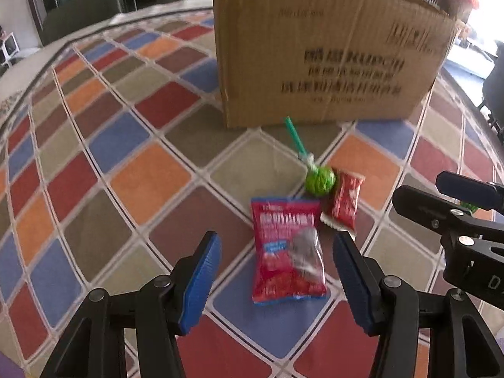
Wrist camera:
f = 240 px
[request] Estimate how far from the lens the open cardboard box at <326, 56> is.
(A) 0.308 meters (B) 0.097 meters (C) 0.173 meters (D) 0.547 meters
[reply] C
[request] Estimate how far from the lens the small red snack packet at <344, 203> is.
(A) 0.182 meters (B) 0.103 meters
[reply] A
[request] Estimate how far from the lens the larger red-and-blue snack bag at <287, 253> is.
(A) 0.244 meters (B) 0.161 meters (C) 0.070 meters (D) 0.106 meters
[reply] B
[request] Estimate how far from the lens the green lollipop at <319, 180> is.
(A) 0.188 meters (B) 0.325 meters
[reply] A
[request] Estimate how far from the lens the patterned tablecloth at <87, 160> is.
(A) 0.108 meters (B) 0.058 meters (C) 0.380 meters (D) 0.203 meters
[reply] D
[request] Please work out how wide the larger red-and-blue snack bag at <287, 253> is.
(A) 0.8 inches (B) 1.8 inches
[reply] B
